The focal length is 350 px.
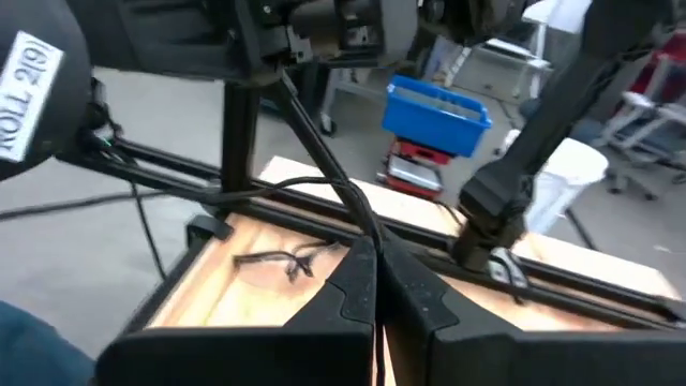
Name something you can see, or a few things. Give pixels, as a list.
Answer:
- cord (373, 228)

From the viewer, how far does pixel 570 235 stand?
2219 mm

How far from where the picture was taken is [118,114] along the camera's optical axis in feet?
6.72

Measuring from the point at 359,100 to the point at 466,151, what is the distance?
4.773 feet

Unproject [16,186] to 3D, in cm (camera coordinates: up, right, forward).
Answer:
(3.8, -135.7, 142.3)

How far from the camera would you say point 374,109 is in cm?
298.4

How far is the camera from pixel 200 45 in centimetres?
13.2

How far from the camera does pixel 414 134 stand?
73.88 inches

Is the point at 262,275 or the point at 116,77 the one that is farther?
the point at 116,77

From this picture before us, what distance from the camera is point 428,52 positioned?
282.8cm

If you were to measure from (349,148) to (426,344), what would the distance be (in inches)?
90.02

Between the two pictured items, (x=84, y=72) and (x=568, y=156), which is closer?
(x=84, y=72)

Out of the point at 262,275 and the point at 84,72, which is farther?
the point at 262,275

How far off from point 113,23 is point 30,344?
611 millimetres

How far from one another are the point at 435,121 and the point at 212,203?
1.52 metres

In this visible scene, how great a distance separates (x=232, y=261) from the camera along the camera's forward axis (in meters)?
0.44

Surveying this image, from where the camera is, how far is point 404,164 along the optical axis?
210.8 cm

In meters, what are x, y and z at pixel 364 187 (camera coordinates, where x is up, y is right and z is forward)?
(0.015, 0.038, 0.652)
